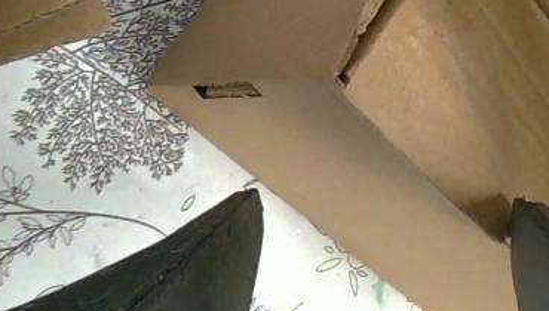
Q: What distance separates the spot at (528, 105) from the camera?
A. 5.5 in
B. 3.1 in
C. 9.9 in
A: A
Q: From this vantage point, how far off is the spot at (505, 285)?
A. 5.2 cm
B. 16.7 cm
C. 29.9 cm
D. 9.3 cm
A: B
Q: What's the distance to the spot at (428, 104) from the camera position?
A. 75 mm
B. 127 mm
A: B
